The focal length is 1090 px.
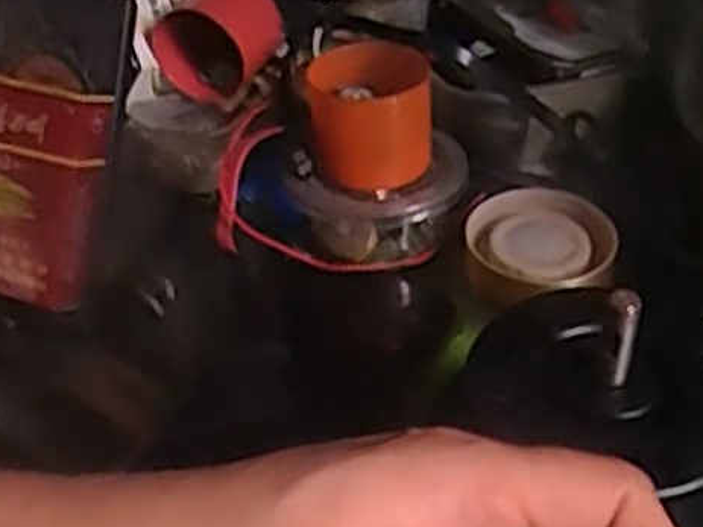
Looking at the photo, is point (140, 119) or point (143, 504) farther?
point (140, 119)

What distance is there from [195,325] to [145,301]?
7.2 cm

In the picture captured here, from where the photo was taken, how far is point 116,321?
18.52 inches

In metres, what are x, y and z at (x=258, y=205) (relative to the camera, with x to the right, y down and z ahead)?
(-0.042, -0.026, 0.493)

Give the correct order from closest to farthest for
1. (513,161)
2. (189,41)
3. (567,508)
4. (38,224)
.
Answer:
(567,508) < (38,224) < (189,41) < (513,161)

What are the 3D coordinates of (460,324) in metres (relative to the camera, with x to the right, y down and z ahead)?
(0.058, 0.032, 0.576)

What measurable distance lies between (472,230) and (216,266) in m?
0.127

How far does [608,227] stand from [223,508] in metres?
0.270

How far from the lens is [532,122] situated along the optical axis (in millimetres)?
517

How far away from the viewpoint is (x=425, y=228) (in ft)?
1.583

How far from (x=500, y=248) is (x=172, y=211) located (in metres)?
0.153

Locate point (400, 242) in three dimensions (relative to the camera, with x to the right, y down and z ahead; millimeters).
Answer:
(22, -10, 489)

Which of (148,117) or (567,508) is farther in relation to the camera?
(148,117)

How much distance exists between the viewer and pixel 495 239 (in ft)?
1.577

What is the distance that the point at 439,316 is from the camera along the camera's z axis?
57.4cm

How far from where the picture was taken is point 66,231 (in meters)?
0.429

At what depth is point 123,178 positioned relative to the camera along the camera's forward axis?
512 mm

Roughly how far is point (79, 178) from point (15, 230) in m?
0.034

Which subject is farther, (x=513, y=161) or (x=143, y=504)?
(x=513, y=161)

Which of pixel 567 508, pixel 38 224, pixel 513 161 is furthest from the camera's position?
pixel 513 161

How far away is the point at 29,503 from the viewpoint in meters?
0.271

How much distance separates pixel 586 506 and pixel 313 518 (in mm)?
66

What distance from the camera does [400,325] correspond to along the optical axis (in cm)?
57.2
